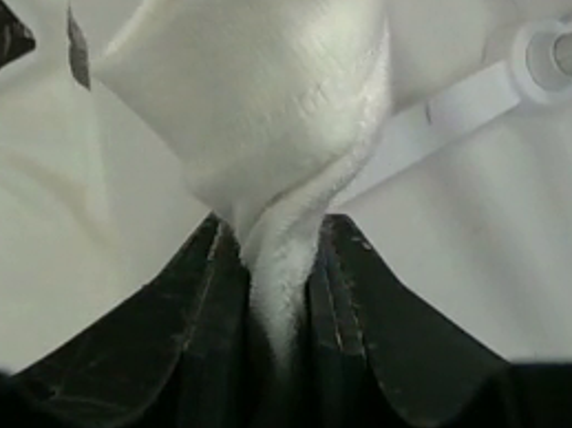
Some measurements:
Give an estimate of the distance between the t-shirt @ (263, 69) and the spot at (555, 193). Give it in cm. Tell me briefly.
=> Roughly 46.2 centimeters.
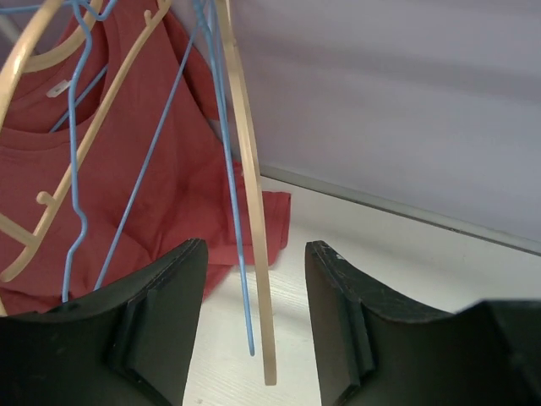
Give an estimate of the distance between the spot at (222, 203) and the red garment @ (169, 194). Give it in cm. Tell me briefly.
=> Roughly 10.0 centimeters.
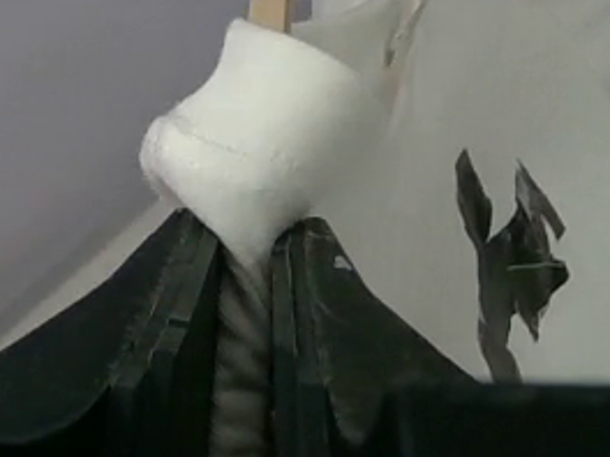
Give an estimate of the distance between the spot at (118, 135) and the spot at (560, 15). Give it in cm. Tell me briefly.
=> Roughly 38.7 centimeters.
